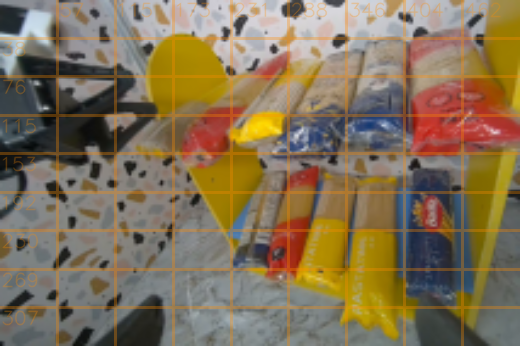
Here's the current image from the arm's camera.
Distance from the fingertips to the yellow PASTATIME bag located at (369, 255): 14.8 inches.
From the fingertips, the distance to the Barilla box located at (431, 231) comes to 16.1 inches.
